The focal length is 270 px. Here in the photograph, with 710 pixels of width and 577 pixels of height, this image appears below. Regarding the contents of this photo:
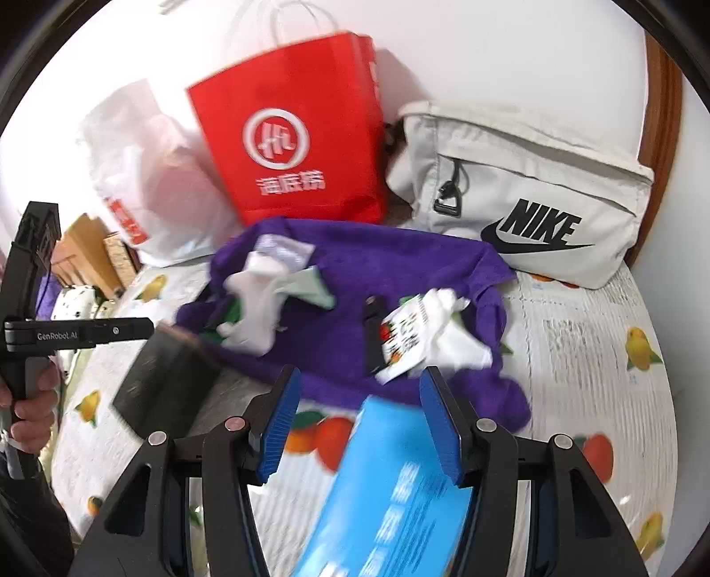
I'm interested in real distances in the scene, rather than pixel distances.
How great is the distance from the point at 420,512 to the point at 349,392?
10.7 centimetres

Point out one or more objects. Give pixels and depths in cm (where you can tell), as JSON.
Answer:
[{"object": "purple towel", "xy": [400, 262], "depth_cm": 32.6}, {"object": "dark green box", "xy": [169, 382], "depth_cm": 20.1}, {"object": "white plastic bag", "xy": [147, 178], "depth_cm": 26.5}, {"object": "fruit label", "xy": [408, 337], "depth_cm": 22.9}, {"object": "wooden cabinet", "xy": [89, 253]}, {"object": "pale Nike bag", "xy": [524, 195], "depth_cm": 23.2}]

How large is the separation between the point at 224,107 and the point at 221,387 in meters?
0.339

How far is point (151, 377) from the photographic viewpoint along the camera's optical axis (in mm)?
201

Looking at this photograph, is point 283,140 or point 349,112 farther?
point 283,140

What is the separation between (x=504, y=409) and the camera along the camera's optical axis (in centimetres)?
19.3

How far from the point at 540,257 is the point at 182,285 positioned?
515 millimetres

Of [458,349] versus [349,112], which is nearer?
[458,349]

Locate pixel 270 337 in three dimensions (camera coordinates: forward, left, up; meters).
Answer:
(0.244, 0.084, -0.034)

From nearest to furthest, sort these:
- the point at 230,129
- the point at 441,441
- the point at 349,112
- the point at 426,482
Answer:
the point at 441,441
the point at 426,482
the point at 349,112
the point at 230,129

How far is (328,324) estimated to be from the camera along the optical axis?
28.7 cm

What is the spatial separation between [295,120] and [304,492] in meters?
0.380

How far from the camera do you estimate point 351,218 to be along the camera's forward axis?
363 millimetres

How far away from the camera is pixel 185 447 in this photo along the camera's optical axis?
0.210 feet

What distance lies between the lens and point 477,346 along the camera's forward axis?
210 millimetres

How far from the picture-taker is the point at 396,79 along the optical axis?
0.967ft

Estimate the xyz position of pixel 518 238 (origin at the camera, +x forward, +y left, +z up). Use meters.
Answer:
(0.260, -0.173, 0.070)

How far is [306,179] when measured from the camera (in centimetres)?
32.4
